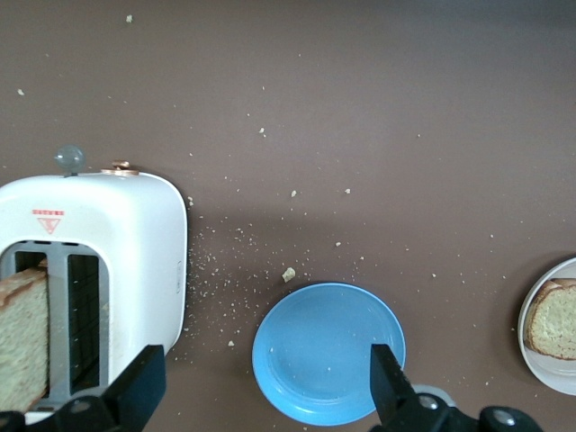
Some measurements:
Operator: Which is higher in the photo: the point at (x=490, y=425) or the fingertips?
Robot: the fingertips
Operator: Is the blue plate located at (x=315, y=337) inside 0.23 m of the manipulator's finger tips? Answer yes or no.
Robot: no
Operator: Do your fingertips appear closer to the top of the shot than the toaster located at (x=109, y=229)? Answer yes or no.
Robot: no
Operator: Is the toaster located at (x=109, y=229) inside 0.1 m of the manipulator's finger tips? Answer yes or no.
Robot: no
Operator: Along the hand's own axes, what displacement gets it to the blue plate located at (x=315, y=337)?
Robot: right by 0.042 m, down by 0.120 m and forward by 0.287 m
